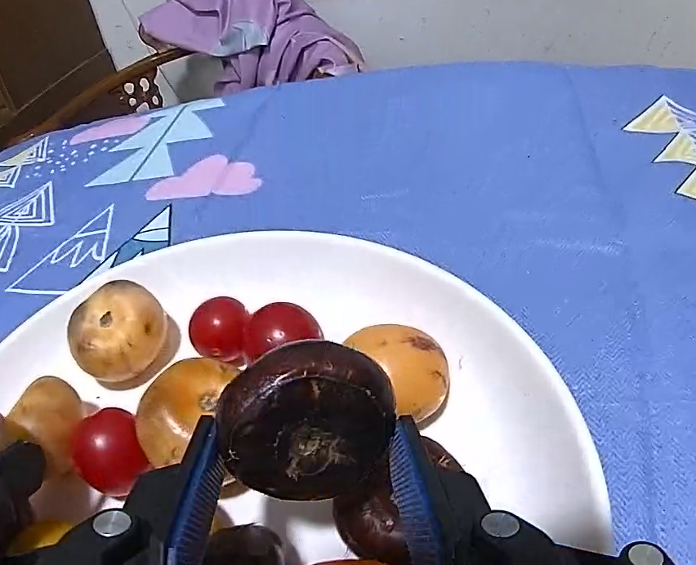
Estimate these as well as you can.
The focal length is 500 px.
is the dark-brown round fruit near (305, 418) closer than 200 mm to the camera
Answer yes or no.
yes

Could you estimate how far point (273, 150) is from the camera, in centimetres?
34.8 cm

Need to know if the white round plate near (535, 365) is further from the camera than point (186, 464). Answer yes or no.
yes

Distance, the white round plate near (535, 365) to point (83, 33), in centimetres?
138.1 cm

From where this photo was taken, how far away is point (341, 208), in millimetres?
289 mm

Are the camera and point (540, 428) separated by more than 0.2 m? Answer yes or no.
no

